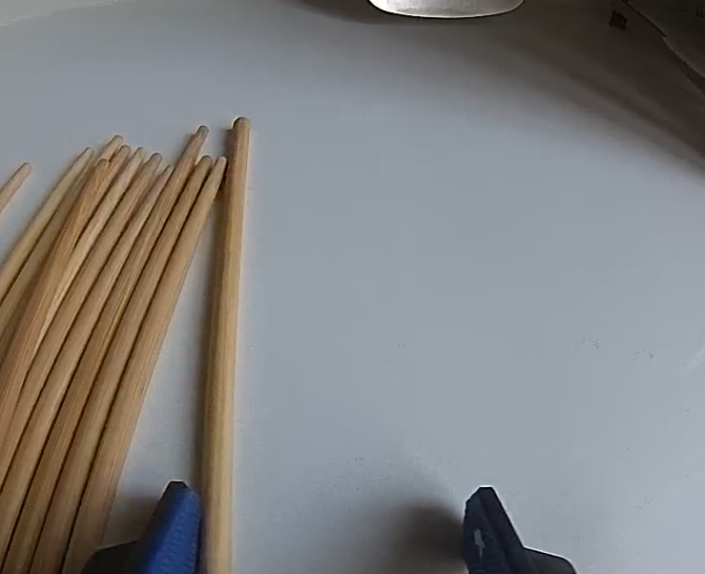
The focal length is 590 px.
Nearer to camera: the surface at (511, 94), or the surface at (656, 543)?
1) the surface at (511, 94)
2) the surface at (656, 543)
2)
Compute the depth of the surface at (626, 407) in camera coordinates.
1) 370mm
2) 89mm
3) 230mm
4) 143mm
4)
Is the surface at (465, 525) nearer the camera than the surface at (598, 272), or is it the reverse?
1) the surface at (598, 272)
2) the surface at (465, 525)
2)
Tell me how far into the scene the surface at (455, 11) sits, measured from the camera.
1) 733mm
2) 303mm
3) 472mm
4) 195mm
2)
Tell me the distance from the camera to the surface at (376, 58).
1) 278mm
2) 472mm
1)
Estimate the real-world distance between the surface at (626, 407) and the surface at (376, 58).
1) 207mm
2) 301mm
1)
